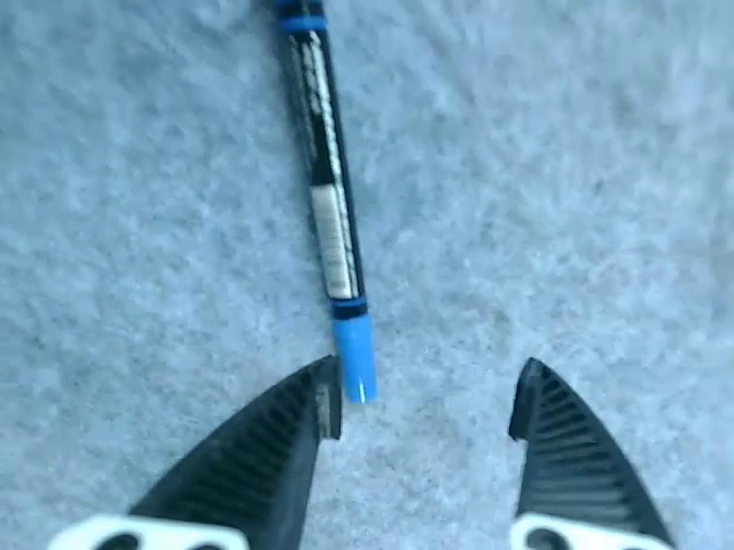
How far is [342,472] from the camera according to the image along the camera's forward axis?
16.2cm

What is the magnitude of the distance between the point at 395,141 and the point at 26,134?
3.67 inches

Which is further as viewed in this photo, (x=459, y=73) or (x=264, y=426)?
(x=459, y=73)

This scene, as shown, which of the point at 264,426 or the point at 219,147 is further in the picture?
the point at 219,147

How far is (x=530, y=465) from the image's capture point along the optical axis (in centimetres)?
9.1

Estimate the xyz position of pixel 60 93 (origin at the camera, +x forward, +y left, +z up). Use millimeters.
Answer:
(128, 80, 45)

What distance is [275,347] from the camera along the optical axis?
0.150 m

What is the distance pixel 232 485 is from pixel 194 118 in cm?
9.1

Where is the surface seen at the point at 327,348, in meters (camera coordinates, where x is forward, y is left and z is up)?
(0.152, 0.016, -0.022)

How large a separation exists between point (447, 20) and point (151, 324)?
0.114 meters

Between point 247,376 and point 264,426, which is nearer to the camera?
point 264,426

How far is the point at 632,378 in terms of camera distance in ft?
0.522

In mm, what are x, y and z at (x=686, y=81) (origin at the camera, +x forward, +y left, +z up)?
(140, -83, 52)

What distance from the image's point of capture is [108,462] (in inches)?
6.10

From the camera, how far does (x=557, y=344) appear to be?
155 mm

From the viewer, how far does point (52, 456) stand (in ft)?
0.502

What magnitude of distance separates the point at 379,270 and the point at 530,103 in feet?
0.199

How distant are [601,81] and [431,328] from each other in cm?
8.1

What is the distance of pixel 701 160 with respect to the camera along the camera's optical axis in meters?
0.144

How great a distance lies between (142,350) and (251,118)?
72mm

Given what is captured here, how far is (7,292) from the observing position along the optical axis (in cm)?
14.0
